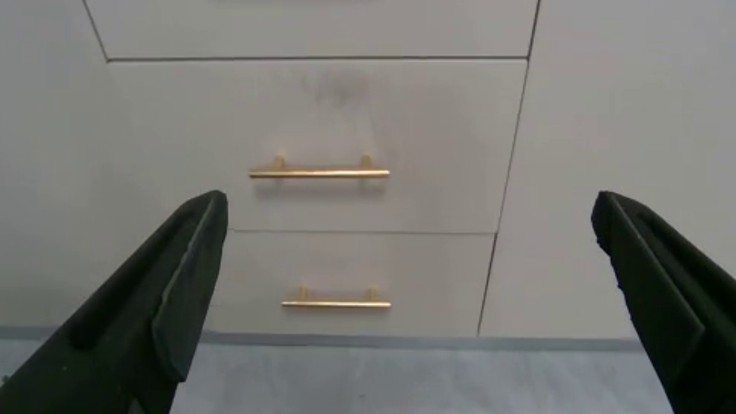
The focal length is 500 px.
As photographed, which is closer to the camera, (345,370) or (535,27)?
(535,27)

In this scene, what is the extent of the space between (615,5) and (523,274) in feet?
1.135

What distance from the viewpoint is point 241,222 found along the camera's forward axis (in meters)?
0.600

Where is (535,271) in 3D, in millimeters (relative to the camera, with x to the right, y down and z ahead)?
(217, 83, 635)

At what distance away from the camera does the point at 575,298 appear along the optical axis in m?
0.673

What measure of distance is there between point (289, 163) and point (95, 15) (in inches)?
8.62

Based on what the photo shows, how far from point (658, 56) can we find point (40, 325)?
0.923 m

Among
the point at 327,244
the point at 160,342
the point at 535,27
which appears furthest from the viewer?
the point at 327,244

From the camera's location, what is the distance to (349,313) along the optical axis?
72.6 centimetres

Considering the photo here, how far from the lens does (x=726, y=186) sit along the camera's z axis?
1.736ft

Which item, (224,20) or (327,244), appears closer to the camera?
(224,20)

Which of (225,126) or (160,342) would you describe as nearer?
(160,342)

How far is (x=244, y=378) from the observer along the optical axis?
726mm

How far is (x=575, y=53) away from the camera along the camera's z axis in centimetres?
43.7

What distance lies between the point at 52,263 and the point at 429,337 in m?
0.545

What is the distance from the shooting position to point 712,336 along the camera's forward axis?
0.082 meters

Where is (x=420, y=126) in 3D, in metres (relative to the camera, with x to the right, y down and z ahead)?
(0.053, -0.081, 0.495)

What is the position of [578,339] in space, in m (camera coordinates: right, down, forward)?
(0.311, 0.196, 0.722)

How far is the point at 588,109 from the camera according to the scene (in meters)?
0.474

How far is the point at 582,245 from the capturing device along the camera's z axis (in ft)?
1.966

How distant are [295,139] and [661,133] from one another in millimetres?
369

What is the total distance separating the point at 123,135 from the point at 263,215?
17.2cm

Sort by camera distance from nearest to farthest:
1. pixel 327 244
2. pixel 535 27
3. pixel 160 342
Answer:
pixel 160 342, pixel 535 27, pixel 327 244
